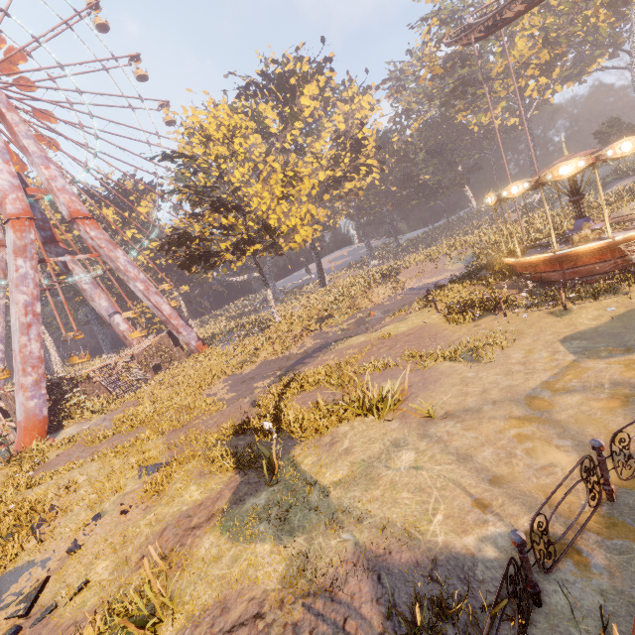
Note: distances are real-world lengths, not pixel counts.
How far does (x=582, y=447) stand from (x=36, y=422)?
27.2 m

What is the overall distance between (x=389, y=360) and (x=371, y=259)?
58151mm

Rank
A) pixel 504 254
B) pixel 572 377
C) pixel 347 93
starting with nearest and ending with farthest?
pixel 572 377
pixel 504 254
pixel 347 93

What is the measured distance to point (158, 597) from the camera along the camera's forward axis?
545 cm

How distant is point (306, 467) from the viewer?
7727mm

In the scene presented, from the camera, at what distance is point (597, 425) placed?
6012 mm

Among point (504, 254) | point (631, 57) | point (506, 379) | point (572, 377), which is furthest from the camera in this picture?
point (631, 57)

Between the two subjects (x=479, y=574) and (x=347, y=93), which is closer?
(x=479, y=574)

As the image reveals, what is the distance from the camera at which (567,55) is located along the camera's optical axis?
142 feet

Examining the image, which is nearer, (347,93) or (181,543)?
(181,543)

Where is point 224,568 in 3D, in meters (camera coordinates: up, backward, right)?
(-4.55, -5.77, -1.69)

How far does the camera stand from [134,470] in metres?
11.1

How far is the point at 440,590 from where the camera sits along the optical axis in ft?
12.3

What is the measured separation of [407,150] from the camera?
2227 inches

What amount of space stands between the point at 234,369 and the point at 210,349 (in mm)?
7682

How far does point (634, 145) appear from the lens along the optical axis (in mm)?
12711

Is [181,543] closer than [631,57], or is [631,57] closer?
[181,543]

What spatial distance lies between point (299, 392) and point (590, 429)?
923 centimetres

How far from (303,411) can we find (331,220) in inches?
2482

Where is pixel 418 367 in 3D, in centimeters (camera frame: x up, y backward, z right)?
(-177, -1119, 355)

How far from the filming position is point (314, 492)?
671 cm

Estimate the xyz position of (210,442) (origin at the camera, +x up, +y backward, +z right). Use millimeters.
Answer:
(-4430, -11297, -3795)

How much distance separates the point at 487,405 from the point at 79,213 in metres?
32.5
